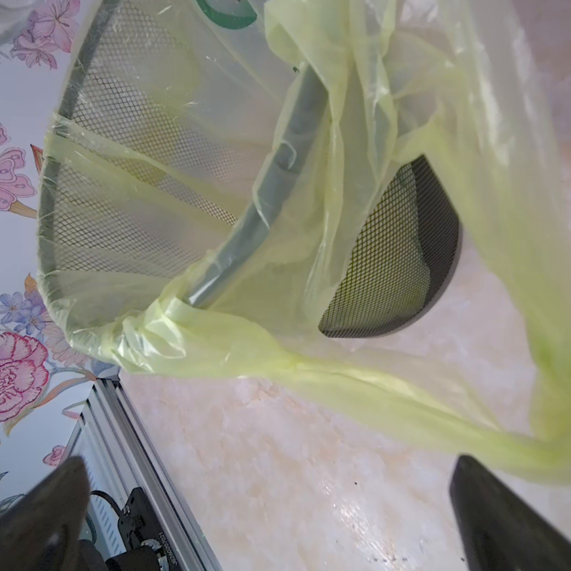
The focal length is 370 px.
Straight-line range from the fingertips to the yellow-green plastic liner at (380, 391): 0.056 m.
